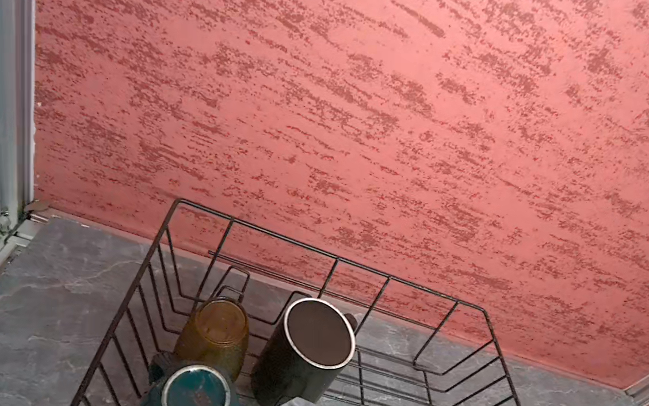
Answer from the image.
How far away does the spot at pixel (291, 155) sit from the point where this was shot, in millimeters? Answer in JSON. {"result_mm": 492}
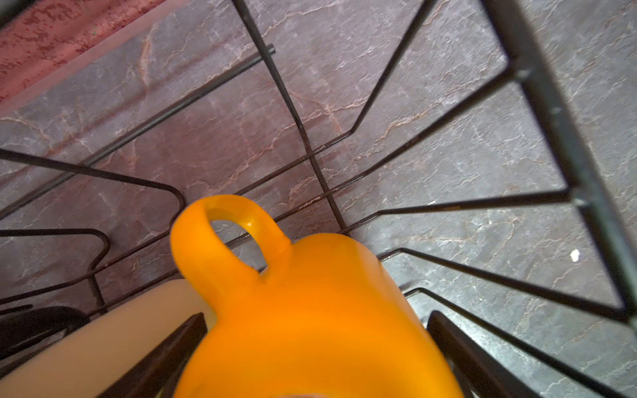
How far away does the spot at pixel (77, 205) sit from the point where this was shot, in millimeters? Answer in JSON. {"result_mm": 190}
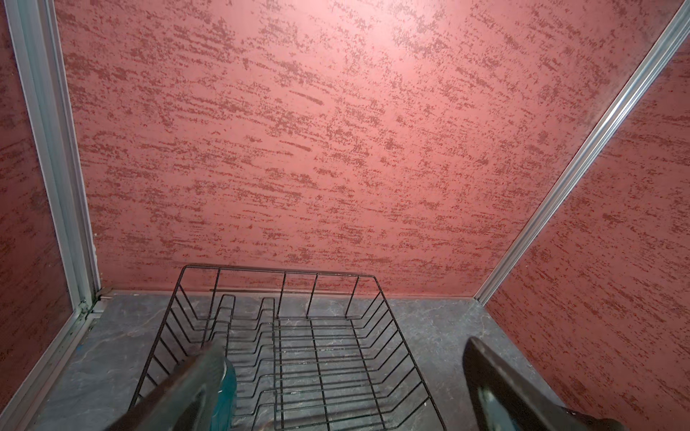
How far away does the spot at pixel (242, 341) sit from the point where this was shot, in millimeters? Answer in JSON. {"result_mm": 522}
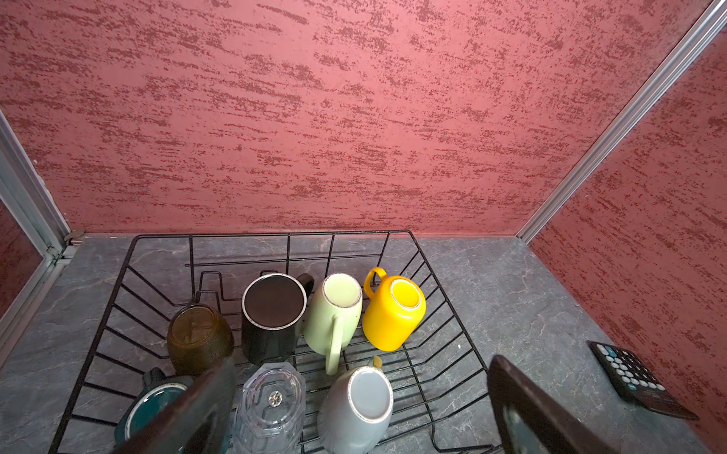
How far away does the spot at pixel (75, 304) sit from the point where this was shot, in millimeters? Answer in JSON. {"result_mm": 373}
